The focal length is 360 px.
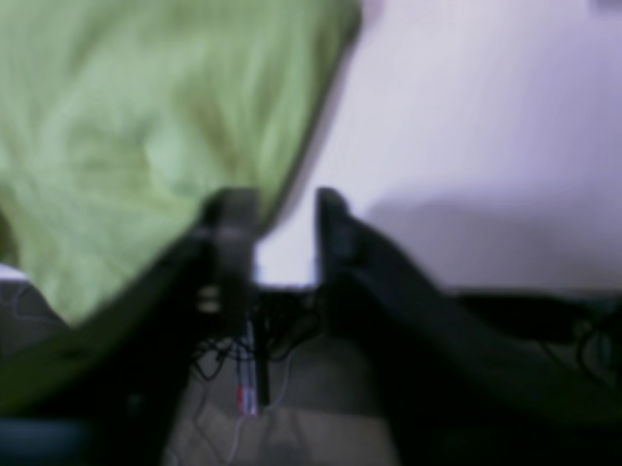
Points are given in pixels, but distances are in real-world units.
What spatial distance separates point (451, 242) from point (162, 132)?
13.1cm

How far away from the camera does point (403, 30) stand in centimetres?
14.7

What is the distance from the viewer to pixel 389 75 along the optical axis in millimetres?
149

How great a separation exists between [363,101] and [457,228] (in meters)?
0.066

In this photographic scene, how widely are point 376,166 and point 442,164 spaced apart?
0.026m

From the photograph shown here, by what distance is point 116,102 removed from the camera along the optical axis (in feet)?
0.506

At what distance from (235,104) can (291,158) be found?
33mm

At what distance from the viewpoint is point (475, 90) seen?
0.145 metres

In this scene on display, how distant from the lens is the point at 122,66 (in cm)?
15.8

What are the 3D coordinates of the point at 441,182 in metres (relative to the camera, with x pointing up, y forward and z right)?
(0.021, 0.151, 0.053)

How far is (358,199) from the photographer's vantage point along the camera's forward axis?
0.516 ft

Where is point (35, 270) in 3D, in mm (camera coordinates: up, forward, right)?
(-19, 170, -141)

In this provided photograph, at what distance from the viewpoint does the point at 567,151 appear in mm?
142

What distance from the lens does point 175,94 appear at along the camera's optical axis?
0.147 meters

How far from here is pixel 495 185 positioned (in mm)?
148

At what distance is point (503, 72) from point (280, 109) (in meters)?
0.088

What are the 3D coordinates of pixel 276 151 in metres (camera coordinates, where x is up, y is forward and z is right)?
(0.034, 0.147, -0.014)

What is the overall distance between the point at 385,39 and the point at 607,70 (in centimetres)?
8.1
